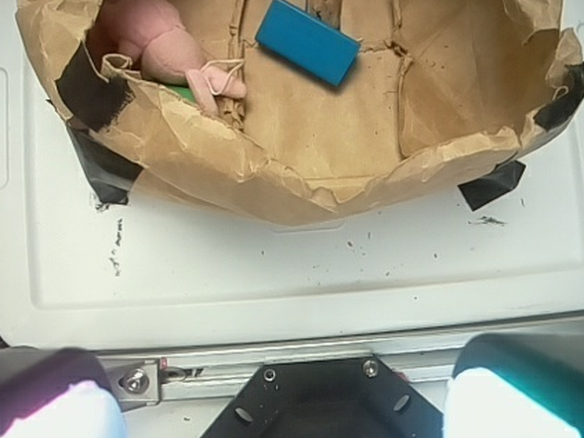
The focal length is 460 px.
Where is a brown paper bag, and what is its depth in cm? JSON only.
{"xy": [452, 89], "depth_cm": 29.0}
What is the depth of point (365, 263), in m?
0.286
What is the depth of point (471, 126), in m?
0.286
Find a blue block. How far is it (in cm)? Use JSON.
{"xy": [318, 47], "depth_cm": 27.8}
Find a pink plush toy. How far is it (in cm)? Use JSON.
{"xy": [142, 22], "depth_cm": 26.3}
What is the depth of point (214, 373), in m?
0.286
